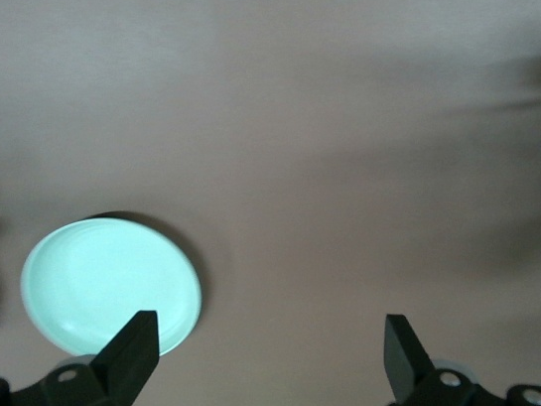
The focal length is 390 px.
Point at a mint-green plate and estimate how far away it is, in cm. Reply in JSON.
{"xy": [98, 270], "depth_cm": 45.8}
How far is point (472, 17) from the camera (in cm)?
39.8
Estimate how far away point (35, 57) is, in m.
0.382
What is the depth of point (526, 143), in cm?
44.8
